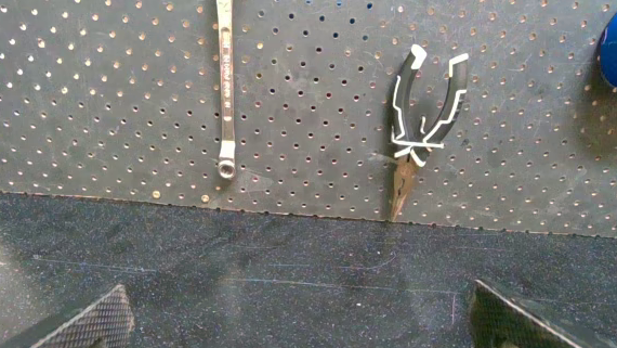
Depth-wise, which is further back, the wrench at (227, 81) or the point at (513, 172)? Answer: The point at (513, 172)
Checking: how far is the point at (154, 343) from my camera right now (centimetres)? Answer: 23.6 cm
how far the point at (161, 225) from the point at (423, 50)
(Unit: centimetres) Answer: 29.1 cm
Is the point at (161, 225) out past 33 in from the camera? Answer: Nope
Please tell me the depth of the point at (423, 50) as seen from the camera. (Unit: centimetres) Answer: 29.4 cm
